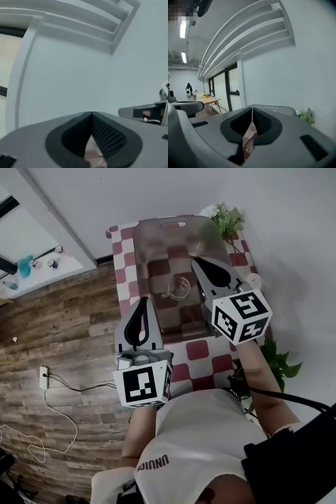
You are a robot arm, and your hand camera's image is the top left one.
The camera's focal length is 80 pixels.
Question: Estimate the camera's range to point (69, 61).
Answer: Approximately 79.0 cm.

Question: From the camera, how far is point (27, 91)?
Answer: Point (27, 91) sits about 66.8 cm away.

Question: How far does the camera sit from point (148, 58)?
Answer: I'd estimate 46.5 cm.

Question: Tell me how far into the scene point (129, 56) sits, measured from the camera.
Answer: The camera is 66.0 cm from point (129, 56).

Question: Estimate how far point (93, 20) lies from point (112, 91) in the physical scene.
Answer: Estimated: 96.3 cm.

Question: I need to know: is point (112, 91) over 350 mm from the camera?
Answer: yep

